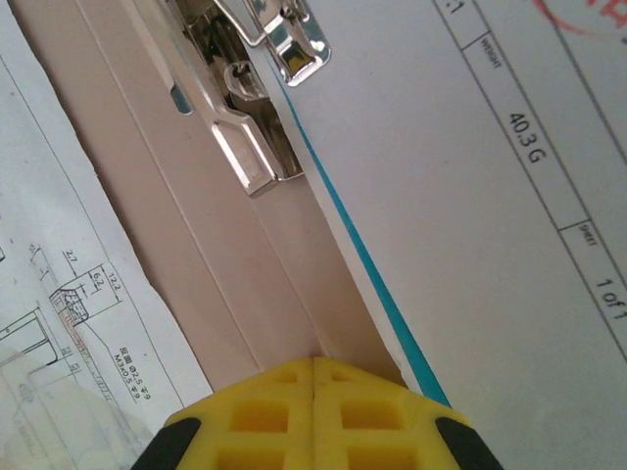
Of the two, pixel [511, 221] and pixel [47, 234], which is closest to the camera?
pixel [511, 221]
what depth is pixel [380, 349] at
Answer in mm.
83
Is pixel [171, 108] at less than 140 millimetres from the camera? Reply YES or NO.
YES
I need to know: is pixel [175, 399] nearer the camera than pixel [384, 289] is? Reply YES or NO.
NO
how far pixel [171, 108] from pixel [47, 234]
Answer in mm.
65
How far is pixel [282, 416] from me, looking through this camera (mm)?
71
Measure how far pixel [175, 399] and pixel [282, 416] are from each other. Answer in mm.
59
